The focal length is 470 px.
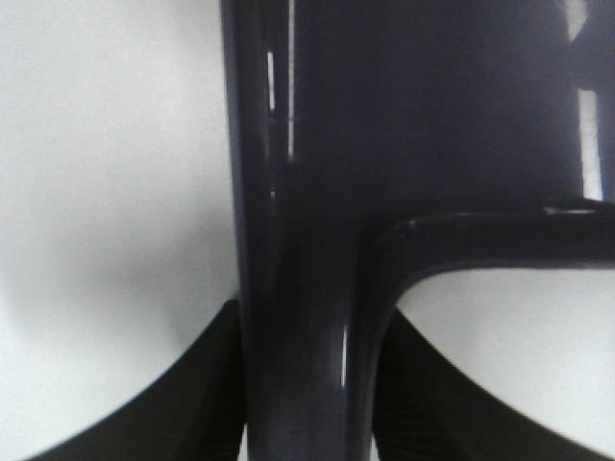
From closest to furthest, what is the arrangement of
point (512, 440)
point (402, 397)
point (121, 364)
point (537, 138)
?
point (512, 440)
point (402, 397)
point (537, 138)
point (121, 364)

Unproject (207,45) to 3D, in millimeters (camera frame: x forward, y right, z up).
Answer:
(109, -23, 38)

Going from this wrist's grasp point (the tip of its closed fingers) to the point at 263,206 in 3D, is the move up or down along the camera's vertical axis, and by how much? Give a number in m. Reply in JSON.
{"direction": "up", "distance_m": 0.033}

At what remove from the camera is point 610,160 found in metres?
0.12

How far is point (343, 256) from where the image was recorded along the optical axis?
12.1 centimetres

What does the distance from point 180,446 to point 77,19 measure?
9.4 cm

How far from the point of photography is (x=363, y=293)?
12.5cm

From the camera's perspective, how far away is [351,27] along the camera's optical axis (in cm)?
10.4

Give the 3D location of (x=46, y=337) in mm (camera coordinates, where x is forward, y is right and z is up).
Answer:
(143, -77, -38)

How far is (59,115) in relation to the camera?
11.7 cm

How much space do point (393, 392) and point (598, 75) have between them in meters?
0.08

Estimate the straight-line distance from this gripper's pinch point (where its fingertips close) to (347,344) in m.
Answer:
0.01

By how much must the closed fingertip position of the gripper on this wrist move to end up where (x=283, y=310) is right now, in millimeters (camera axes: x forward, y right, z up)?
(5, -6, 5)

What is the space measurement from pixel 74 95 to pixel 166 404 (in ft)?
0.26

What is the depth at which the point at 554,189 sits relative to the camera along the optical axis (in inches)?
4.59

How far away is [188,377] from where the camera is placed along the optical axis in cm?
8.2

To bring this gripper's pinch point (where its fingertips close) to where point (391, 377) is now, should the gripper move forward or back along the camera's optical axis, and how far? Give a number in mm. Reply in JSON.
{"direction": "back", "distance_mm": 27}

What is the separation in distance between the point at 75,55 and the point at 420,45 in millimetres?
79

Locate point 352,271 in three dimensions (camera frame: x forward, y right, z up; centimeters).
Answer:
(12.3, 1.2, -1.6)

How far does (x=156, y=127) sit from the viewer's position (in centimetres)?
11.8

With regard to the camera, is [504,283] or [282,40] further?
[504,283]

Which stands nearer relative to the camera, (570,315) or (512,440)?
(512,440)

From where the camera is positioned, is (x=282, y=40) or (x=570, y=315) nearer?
(x=282, y=40)

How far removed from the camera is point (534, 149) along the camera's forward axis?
0.373 ft

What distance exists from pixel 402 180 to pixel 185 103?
56mm

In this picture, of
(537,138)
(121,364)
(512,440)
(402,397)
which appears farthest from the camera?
(121,364)

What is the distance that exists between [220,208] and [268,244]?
1.6cm
